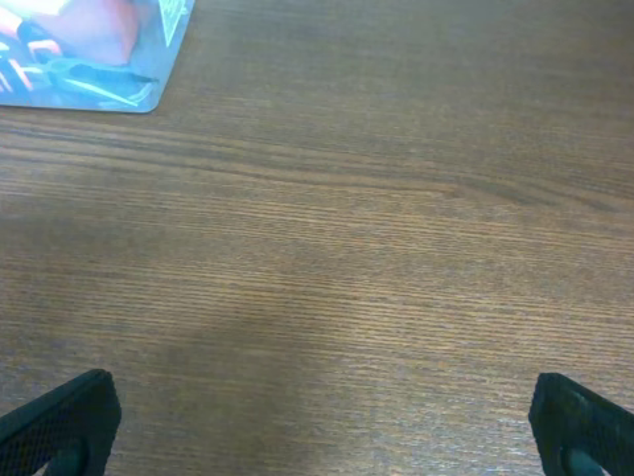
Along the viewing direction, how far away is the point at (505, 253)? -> around 235 millimetres
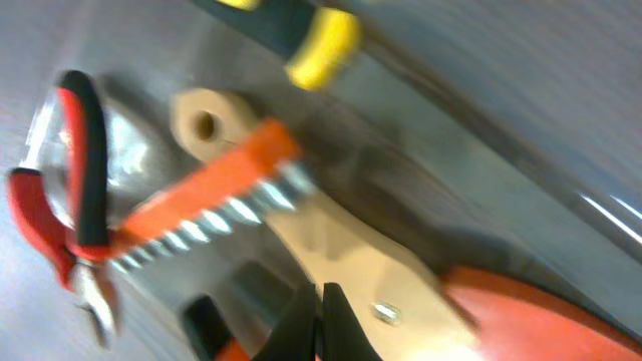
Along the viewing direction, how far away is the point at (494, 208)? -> around 110 millimetres
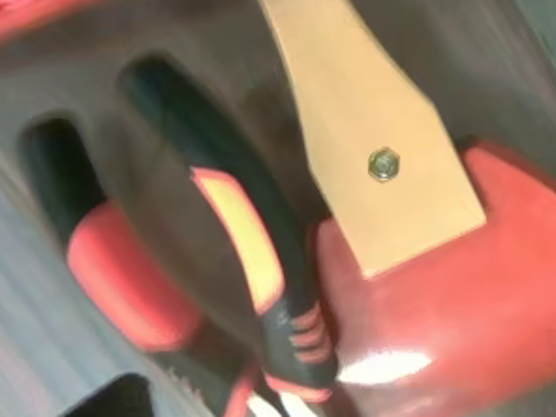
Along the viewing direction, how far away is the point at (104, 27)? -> around 169 millimetres
